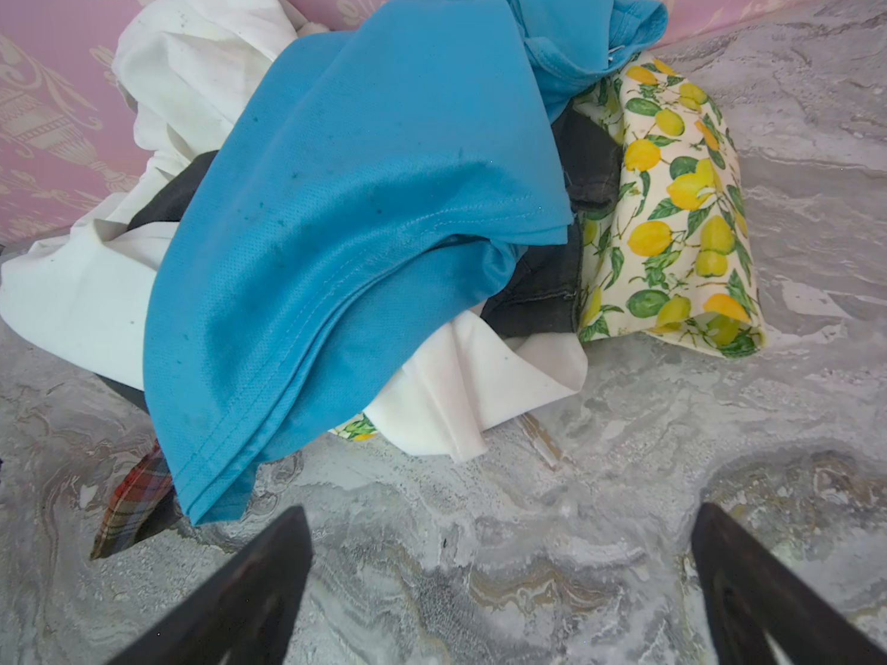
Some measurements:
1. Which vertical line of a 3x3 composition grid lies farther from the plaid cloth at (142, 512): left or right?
right
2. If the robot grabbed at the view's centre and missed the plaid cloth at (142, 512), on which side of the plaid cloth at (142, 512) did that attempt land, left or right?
right
